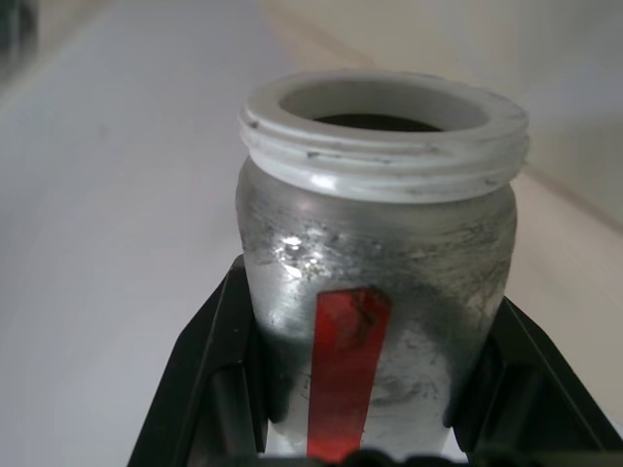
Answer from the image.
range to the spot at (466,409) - 7.0 centimeters.
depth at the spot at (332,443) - 6.8 centimeters.
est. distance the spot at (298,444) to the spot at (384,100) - 6.5 centimeters.
